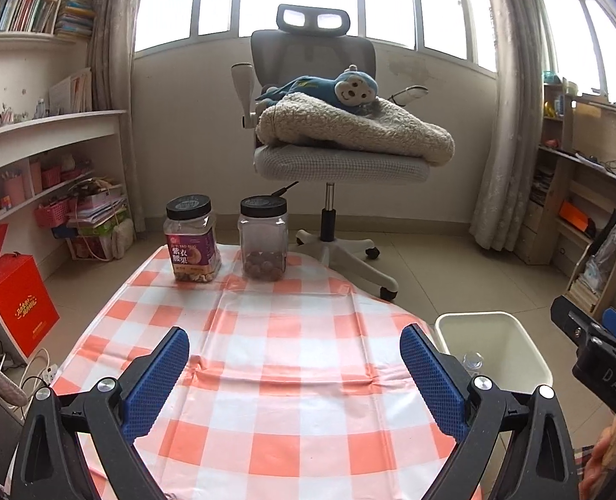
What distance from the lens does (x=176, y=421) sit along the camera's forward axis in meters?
0.25

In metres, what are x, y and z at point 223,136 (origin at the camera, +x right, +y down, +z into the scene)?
(-0.420, -0.576, 1.191)

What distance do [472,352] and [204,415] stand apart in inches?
19.62

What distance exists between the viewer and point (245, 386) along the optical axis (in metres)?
0.31

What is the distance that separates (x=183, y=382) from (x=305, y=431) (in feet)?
0.58

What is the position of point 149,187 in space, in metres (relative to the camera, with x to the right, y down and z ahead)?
(-0.882, -0.356, 1.252)

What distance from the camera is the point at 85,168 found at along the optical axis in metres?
0.98

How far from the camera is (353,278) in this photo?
1.03 meters

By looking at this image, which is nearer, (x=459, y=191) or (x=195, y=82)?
(x=195, y=82)

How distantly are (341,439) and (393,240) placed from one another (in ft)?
4.09

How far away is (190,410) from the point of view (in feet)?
0.87

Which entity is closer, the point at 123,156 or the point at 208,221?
the point at 208,221

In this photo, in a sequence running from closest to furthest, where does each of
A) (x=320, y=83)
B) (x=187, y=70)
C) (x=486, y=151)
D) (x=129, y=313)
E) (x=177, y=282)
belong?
(x=129, y=313) → (x=177, y=282) → (x=320, y=83) → (x=187, y=70) → (x=486, y=151)

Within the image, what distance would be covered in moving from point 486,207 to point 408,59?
0.90 m

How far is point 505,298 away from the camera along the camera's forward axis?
92.1cm

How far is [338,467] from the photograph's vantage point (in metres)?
0.21

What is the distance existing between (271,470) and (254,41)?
1184 mm

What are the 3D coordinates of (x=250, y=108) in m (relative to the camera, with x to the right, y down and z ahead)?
(-0.194, -0.498, 0.808)

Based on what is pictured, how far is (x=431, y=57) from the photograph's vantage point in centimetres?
103.6

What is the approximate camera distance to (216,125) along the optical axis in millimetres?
1162

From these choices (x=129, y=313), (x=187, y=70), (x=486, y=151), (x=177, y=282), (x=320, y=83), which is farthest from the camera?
(x=486, y=151)

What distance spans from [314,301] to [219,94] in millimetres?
1153

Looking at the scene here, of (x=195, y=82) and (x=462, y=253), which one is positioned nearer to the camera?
(x=195, y=82)
